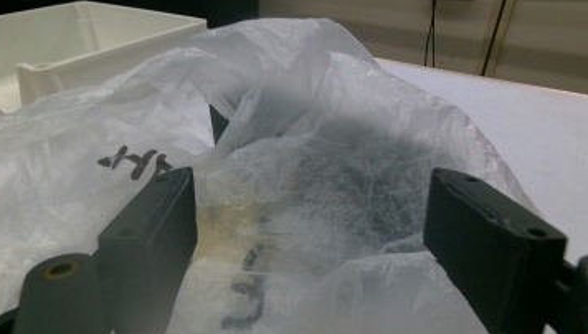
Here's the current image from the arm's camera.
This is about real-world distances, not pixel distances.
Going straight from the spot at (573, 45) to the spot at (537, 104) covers 1182 millimetres.
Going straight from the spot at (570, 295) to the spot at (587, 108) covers 408 millimetres.
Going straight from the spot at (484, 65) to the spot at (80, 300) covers 1639 millimetres.
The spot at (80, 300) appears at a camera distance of 53 millimetres.
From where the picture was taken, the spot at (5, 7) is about 794 millimetres away.
